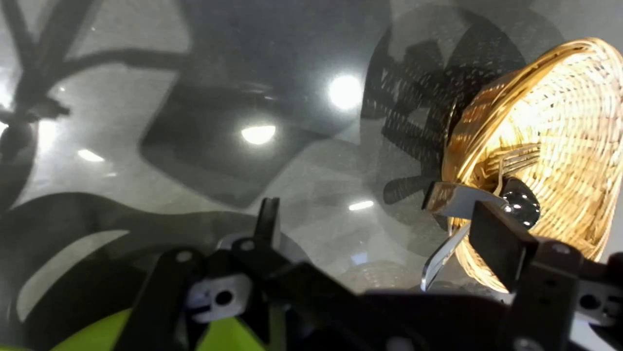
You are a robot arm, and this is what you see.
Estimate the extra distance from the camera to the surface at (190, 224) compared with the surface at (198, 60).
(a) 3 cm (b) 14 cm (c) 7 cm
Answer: a
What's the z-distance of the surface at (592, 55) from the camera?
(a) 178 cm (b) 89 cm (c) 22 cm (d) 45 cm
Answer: c
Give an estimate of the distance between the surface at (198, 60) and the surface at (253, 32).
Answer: 3 cm
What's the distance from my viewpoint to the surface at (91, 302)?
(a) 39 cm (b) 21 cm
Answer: b
